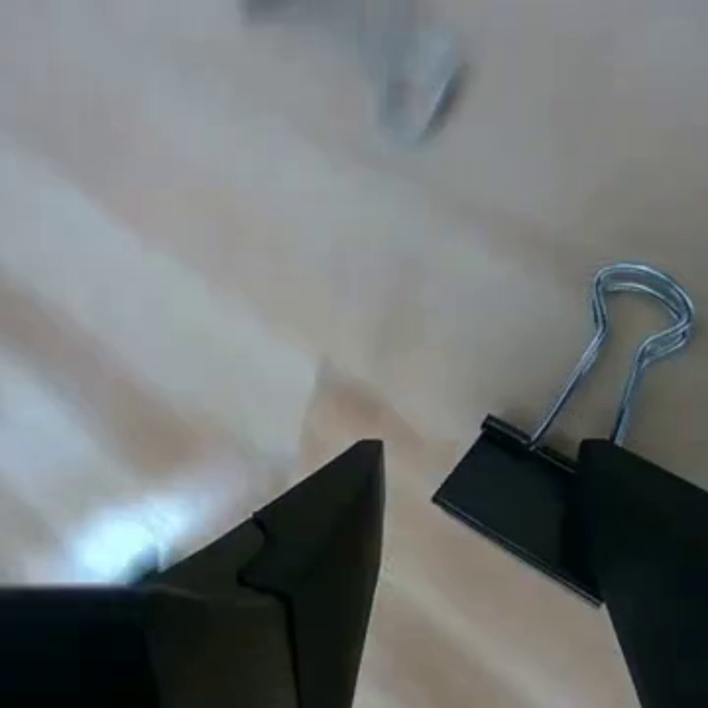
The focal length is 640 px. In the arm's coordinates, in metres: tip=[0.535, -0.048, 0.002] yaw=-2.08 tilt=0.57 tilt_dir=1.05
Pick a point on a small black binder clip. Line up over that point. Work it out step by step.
Small black binder clip: at (478, 500)
Where the gripper would land: (488, 471)
Error right in the image ≈ 0.003 m
Error up in the image ≈ -0.001 m
Image right, in the arm's axes = (cos(yaw), sin(yaw)) = (cos(-2.08), sin(-2.08)) = (-0.487, -0.873)
Image up, in the arm's axes = (-sin(yaw), cos(yaw)) = (0.873, -0.487)
Move = error right × image right + error up × image up = 0.003 × (-0.487, -0.873) + (-0.001) × (0.873, -0.487) = (-0.002, -0.002) m
New position = tip + move = (0.535, -0.048) + (-0.002, -0.002) = (0.533, -0.050) m
Length of the move = √((-0.002)² + (-0.002)²) = 0.003 m
Lined up already (within 0.02 m)? 0.003 < 0.02, so yes
